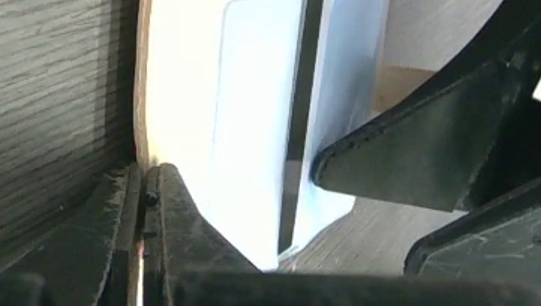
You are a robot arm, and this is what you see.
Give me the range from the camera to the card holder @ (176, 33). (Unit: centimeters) 12.7
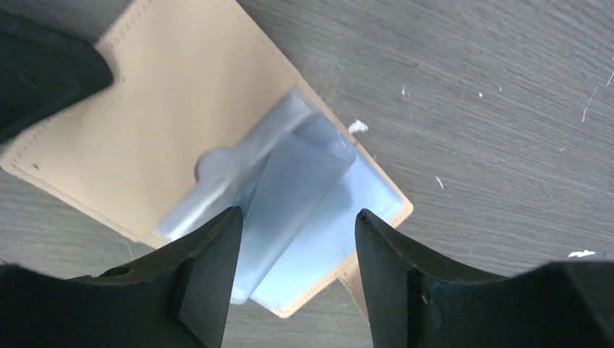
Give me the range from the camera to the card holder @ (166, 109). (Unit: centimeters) 12.3
